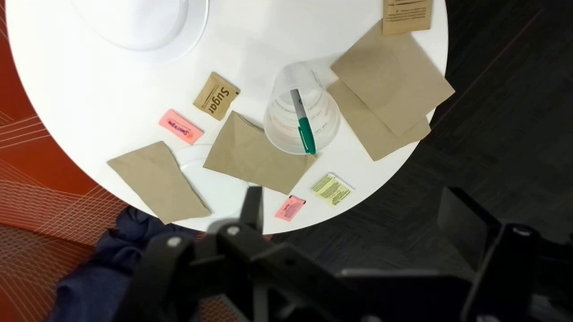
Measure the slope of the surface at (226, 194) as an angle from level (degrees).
3°
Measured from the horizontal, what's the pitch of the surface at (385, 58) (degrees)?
1°
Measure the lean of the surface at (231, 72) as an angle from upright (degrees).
90°
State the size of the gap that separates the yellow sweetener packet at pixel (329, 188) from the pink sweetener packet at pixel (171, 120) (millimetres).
217 mm
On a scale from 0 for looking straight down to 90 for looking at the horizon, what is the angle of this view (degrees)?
37°
